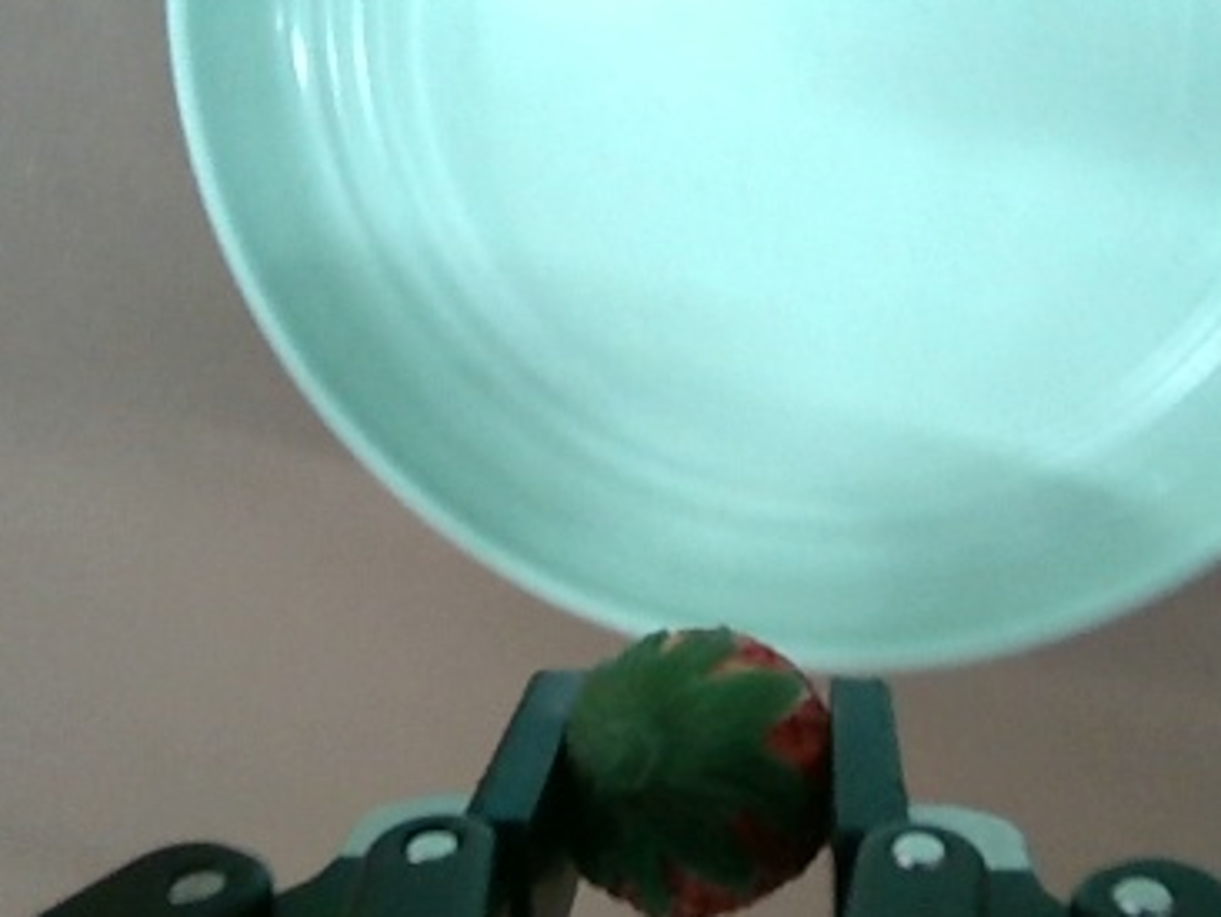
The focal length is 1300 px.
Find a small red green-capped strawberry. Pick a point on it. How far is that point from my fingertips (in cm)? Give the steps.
Where the fingertips would meet: at (706, 799), depth ≈ 16.4 cm
Small red green-capped strawberry: at (695, 771), depth ≈ 13.2 cm
Forward = object depth - fingertip depth = 13.2 - 16.4 = -3.2 cm
Right of the fingertips ≈ 0.1 cm
Down from the fingertips ≈ -1.5 cm
Total distance = √(forward² + right² + down²) = √((-3.2)² + 0.1² + (-1.5)²) = 3.5 cm
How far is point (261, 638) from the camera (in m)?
0.263
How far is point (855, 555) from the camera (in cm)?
22.5
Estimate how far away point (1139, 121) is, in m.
0.205
